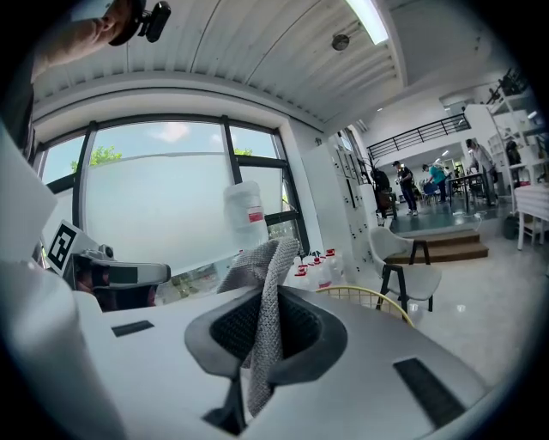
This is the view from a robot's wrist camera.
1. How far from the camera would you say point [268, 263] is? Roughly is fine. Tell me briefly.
Point [268, 263] sits 4 inches from the camera.
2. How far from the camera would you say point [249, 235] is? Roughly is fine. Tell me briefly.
Point [249, 235] sits 32 inches from the camera.
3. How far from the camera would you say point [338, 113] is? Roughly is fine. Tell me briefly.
Point [338, 113] sits 80 inches from the camera.
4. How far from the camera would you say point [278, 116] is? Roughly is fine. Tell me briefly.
Point [278, 116] sits 66 inches from the camera.
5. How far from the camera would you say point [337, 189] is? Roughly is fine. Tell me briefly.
Point [337, 189] sits 57 inches from the camera.
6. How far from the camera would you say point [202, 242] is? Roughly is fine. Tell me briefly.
Point [202, 242] sits 48 inches from the camera.
